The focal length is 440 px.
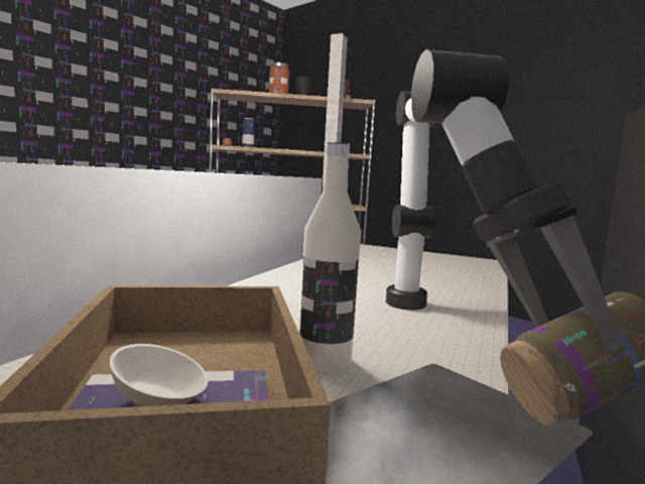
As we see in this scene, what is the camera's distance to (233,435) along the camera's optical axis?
13.33 inches

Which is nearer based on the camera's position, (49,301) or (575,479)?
(49,301)

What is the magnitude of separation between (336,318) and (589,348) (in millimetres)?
293

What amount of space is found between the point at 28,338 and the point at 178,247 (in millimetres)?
375

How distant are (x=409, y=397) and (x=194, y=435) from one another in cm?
28.2

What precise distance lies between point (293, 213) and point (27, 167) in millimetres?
964

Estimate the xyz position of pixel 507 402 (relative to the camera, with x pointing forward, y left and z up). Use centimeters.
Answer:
(52.7, -22.3, -19.4)

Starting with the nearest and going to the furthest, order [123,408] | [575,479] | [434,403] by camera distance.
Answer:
1. [123,408]
2. [434,403]
3. [575,479]

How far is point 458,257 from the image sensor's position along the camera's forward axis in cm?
156.5

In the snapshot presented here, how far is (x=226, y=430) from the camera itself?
1.105 feet

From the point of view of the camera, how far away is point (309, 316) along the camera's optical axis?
22.73 inches

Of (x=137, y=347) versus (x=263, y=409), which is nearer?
(x=263, y=409)

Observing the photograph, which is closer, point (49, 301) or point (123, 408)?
point (123, 408)

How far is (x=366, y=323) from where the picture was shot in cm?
79.1

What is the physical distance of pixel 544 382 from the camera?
1.146 feet

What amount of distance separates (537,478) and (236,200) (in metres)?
1.005

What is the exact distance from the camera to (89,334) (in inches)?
21.19

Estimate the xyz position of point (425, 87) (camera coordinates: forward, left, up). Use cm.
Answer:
(41.0, -9.7, 14.5)

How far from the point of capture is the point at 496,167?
15.38 inches

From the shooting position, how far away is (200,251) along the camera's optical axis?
1.110 meters

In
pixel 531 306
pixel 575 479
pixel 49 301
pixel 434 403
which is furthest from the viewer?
pixel 575 479

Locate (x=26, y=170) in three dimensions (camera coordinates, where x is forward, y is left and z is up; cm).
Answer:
(68.8, 46.5, 11.2)

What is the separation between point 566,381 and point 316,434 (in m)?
0.204
